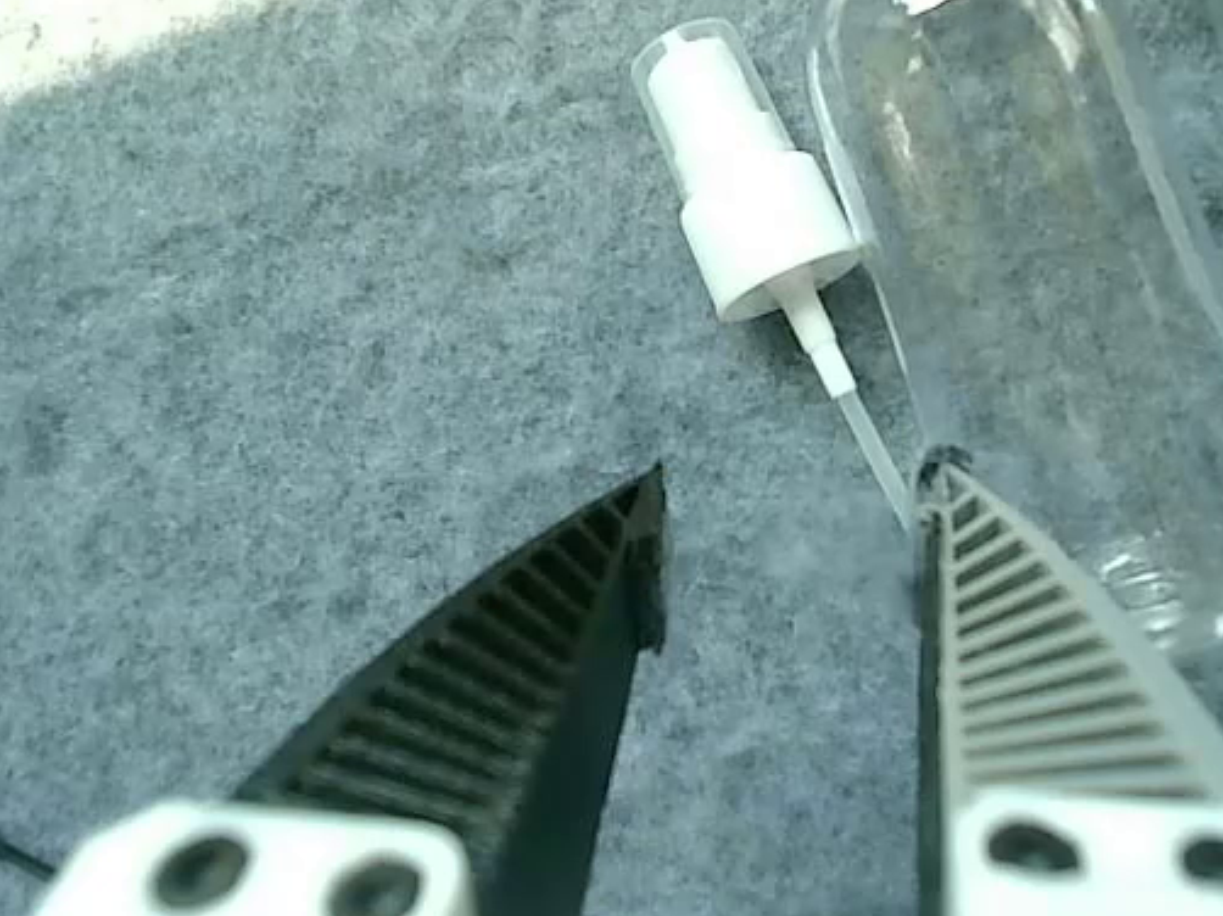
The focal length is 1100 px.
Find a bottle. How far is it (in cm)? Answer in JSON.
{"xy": [1056, 298], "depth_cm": 16.2}
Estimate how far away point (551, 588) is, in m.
0.111
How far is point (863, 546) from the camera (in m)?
0.166
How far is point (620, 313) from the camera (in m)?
0.177
